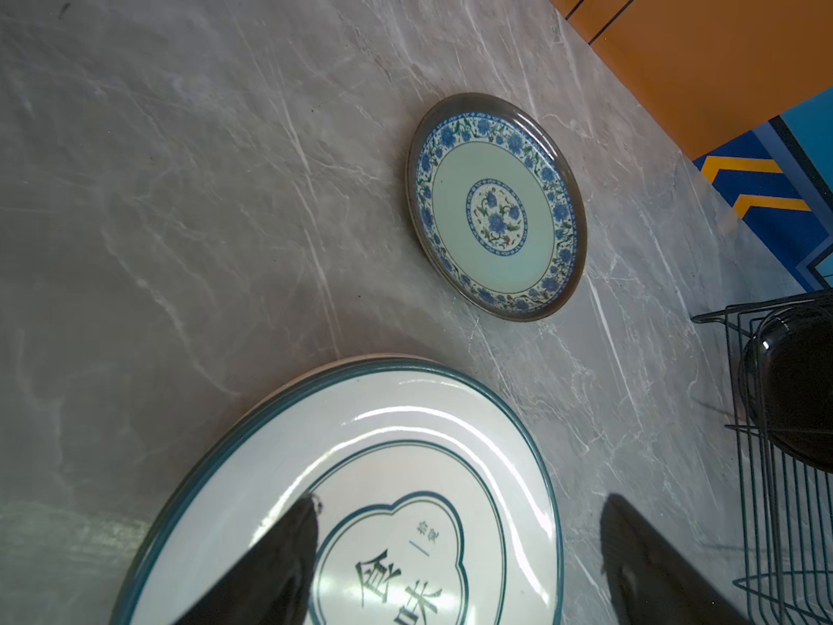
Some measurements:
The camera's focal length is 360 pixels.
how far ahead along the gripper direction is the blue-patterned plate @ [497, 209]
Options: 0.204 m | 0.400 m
0.204 m
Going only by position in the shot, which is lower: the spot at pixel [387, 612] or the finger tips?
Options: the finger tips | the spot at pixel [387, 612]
the spot at pixel [387, 612]
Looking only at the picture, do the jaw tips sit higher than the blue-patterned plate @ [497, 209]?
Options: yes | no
no
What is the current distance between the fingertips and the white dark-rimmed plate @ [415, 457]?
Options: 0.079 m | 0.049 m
0.079 m
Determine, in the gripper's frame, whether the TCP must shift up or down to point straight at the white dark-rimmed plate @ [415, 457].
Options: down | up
down
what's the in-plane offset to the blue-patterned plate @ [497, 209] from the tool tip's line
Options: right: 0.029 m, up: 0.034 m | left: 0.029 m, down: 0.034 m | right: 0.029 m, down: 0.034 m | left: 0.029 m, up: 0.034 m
right: 0.029 m, up: 0.034 m
